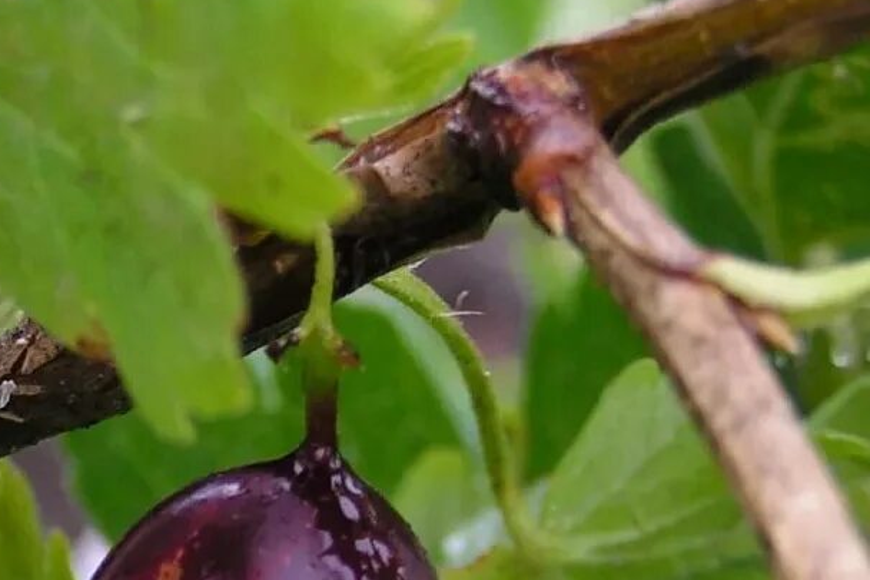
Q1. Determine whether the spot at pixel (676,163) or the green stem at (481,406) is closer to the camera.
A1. The closer one is the green stem at (481,406).

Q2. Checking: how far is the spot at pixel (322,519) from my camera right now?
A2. About 8.8 centimetres.

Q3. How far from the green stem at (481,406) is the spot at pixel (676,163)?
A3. I'd say 5.9 centimetres.

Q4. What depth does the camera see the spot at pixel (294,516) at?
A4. Estimated at 8.8 centimetres.

